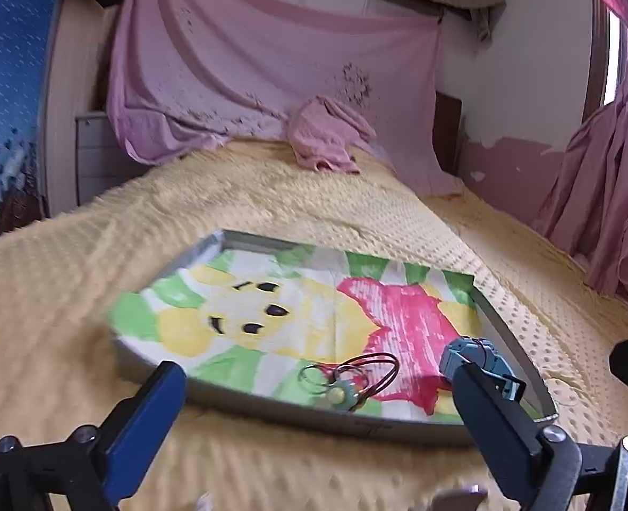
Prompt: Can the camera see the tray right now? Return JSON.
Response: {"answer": true}

